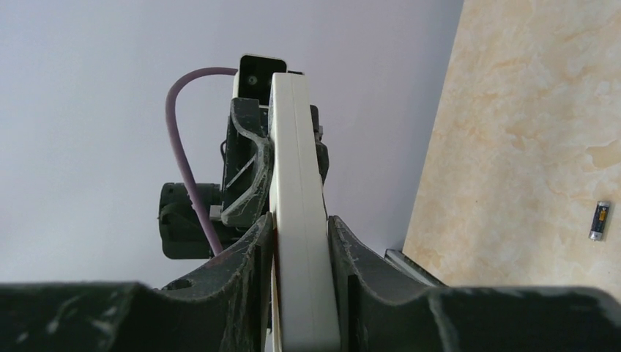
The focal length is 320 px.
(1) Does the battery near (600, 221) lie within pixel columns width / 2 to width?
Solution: yes
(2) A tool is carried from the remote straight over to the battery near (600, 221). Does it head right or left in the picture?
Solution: right
